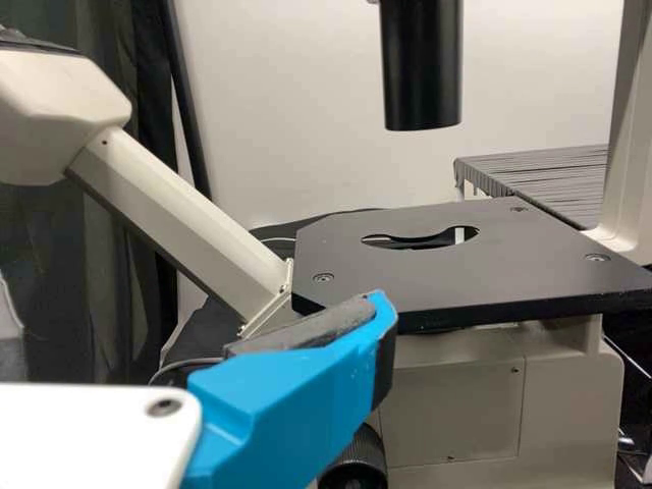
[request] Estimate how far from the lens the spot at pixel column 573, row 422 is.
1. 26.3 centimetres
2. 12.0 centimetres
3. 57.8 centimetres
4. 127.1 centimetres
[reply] 1
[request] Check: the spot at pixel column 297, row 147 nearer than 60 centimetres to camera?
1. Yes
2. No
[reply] 2
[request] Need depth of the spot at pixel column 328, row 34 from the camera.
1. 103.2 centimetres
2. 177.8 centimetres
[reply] 1
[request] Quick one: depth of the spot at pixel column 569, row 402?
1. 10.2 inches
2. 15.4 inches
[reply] 1
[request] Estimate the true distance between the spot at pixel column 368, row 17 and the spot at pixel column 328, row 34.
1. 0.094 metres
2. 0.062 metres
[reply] 1
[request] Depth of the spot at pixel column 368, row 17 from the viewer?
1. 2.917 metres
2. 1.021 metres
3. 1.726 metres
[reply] 2
